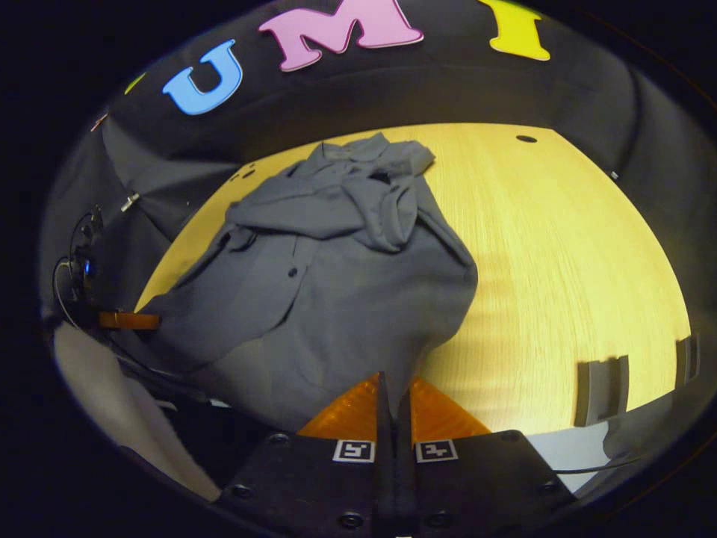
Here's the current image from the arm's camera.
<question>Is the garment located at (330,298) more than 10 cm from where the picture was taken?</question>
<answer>yep</answer>
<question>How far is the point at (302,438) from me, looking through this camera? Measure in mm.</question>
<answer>approx. 64 mm</answer>
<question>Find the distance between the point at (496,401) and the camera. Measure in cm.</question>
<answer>approx. 14.0 cm</answer>
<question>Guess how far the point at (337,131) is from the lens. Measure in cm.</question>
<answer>approx. 63.4 cm</answer>
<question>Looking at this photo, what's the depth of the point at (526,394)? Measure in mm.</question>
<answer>approx. 134 mm</answer>
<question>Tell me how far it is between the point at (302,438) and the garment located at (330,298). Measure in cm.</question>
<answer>approx. 18.2 cm</answer>
